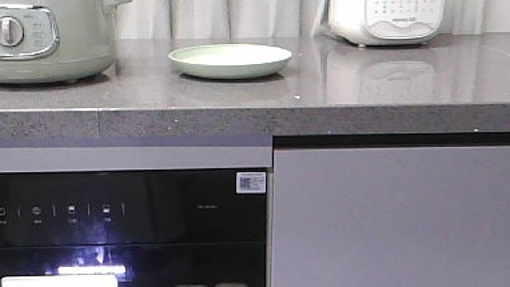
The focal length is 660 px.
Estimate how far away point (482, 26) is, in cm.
143.3
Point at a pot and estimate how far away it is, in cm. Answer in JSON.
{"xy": [50, 35], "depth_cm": 92.3}
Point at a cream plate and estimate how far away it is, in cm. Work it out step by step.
Location: (228, 63)
Endpoints: (172, 62), (287, 62)
Span in pixels = 287 − 172 = 115 px
Real span ≈ 18.4 cm
Distance from the camera = focal length × real span / span in pixels = 660 × 18.4 / 115 = 105.6 cm
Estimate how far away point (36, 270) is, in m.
0.94
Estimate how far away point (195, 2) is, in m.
1.44
